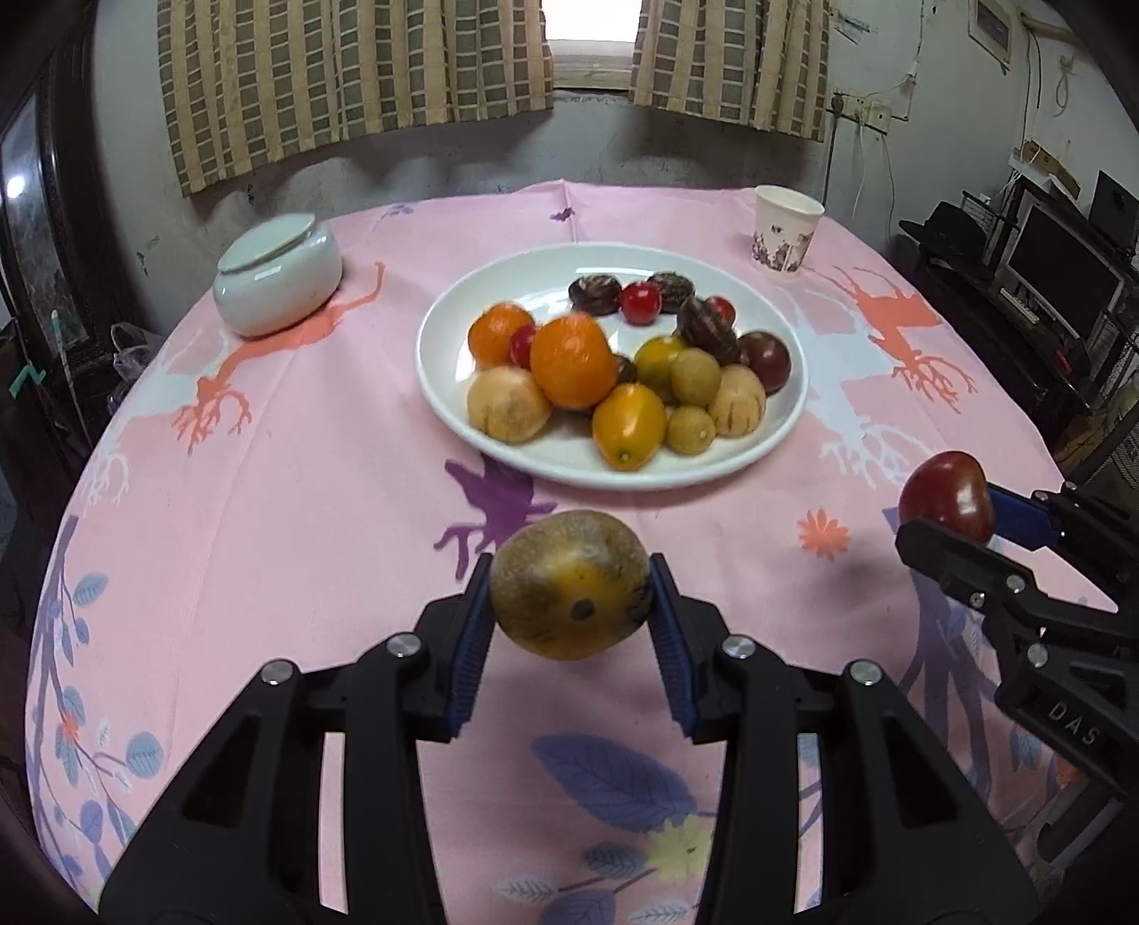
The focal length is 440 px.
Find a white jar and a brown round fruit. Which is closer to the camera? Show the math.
White jar: at (282, 267), depth ≈ 29.7 cm
Brown round fruit: at (690, 435), depth ≈ 21.7 cm
Compare the depths: 21.7 < 29.7
Closer to the camera: brown round fruit
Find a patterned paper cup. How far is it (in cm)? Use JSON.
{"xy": [789, 216], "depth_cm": 32.7}
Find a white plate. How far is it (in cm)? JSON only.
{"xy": [535, 277], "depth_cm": 33.7}
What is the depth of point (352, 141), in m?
0.717
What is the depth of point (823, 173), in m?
0.838
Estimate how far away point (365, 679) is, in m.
0.064
